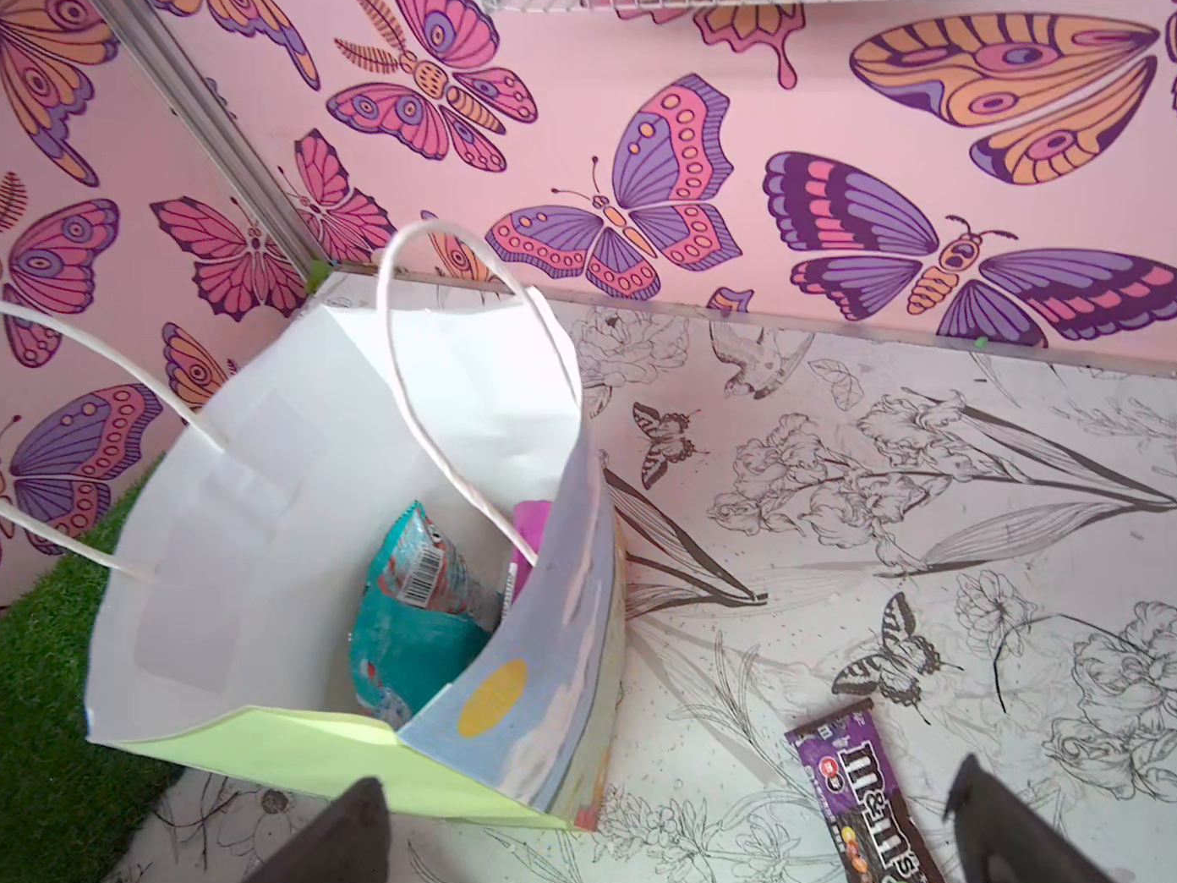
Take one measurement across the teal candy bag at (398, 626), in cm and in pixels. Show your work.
Real span ≈ 9.4 cm
Opposite edges: (352, 673), (464, 561)
Apparent span = √((464 − 352)² + (673 − 561)²) = 158 px
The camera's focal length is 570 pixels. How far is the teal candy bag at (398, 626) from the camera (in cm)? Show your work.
Depth = focal length × real span / apparent span = 570 × 9.4 / 158 = 33.9 cm
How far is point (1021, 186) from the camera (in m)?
0.46
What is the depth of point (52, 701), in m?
0.48
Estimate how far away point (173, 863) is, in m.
0.42
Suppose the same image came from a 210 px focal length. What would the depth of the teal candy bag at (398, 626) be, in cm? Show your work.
Depth = focal length × real span / apparent span = 210 × 9.4 / 158 = 12.5 cm
